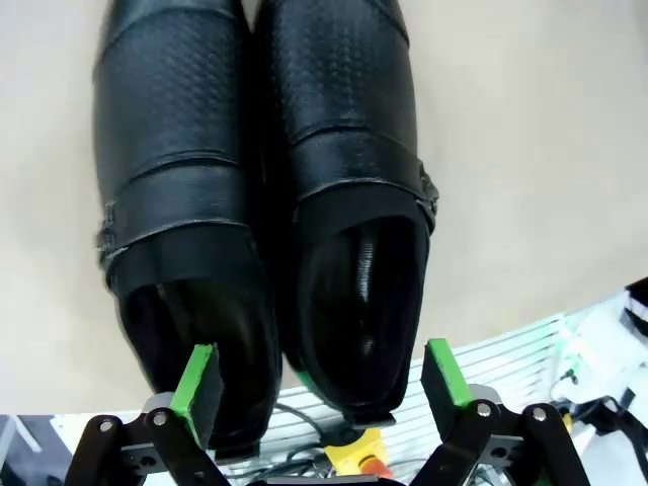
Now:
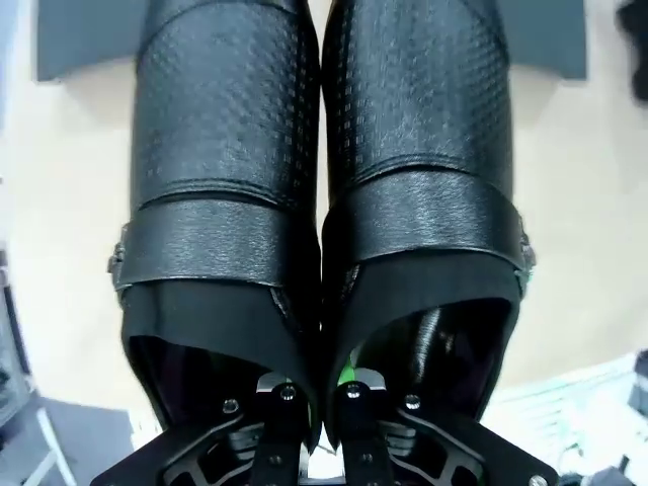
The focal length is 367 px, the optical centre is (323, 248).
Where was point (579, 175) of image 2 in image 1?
[608, 46]
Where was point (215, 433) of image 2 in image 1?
on the gripper
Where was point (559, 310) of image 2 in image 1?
[583, 221]
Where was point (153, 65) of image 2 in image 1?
moved
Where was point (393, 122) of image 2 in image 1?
moved
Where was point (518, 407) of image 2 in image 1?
[510, 332]
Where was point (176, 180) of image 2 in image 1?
moved
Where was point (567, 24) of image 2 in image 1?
out of view
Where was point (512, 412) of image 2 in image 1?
[503, 338]
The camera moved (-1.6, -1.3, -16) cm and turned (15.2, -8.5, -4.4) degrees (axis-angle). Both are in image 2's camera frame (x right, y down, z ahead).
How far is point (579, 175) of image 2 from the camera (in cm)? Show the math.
Match in image 1: (608, 46)
Lens distortion: too large to triangulate
Depth by eye ≈ 38.8 cm
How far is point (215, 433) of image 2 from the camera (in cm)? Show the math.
Match in image 1: it moves with the camera, so can't triangulate
Depth by eye ≈ 9.1 cm
